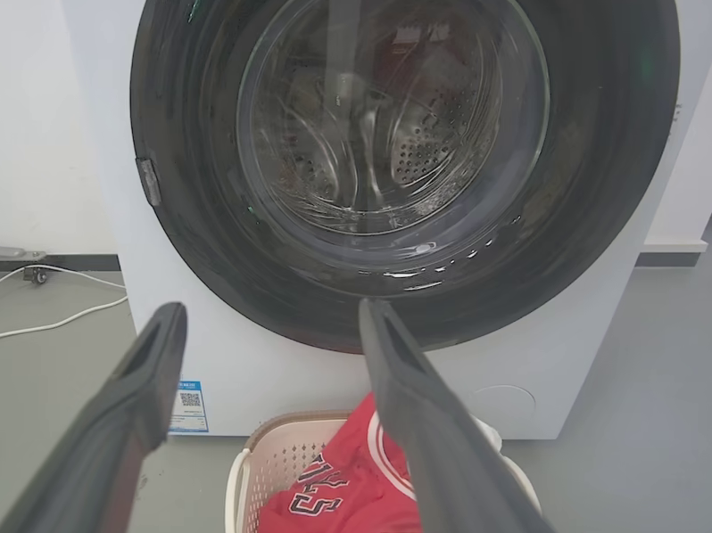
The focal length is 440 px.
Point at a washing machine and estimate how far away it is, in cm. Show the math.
Position in the image: (385, 136)
Edges: (110, 206), (656, 206)
Size in pixels = 656 - 110 = 546 px
True size ~ 60.0 cm
Depth = focal length * true size / size in pixels = 440 * 60.0 / 546 = 48.4 cm
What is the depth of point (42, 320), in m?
1.038
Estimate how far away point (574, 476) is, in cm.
63.8
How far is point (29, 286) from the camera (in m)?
1.174
